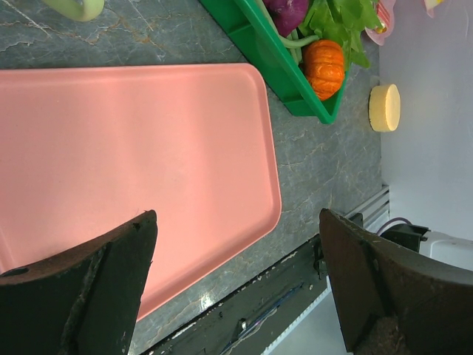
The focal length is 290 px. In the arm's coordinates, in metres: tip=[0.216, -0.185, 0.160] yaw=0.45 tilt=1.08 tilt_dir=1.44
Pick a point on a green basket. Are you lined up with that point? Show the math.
Green basket: pixel (240, 18)
Spot straight below the gripper: (116, 196)
Error right in the picture ≈ 0.115 m
Error up in the picture ≈ 0.182 m
Picture right, in the arm's axes = (cos(yaw), sin(yaw)) = (cos(0.45), sin(0.45)) = (0.900, 0.435)
Picture up, in the arm's axes = (-sin(yaw), cos(yaw)) = (-0.435, 0.900)
Move = error right × picture right + error up × picture up = 0.115 × (0.900, 0.435) + 0.182 × (-0.435, 0.900) = (0.024, 0.214) m
Target = tip + move = (0.216, -0.185) + (0.024, 0.214) = (0.240, 0.029) m
Distance to move = √(0.024² + 0.214²) = 0.215 m
Lined up (within 0.02 m)? 0.215 ≥ 0.02, so no
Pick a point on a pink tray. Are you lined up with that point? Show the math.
Pink tray: pixel (104, 144)
Spot straight below the gripper: (116, 196)
Error right in the picture ≈ -0.010 m
Error up in the picture ≈ 0.046 m
Picture right, in the arm's axes = (cos(yaw), sin(yaw)) = (cos(0.45), sin(0.45)) = (0.900, 0.435)
Picture up, in the arm's axes = (-sin(yaw), cos(yaw)) = (-0.435, 0.900)
Move = error right × picture right + error up × picture up = -0.010 × (0.900, 0.435) + 0.046 × (-0.435, 0.900) = (-0.029, 0.037) m
Target = tip + move = (0.216, -0.185) + (-0.029, 0.037) = (0.187, -0.148) m
Distance to move = √((-0.029)² + 0.037²) = 0.047 m
Lined up (within 0.02 m)? 0.047 ≥ 0.02, so no
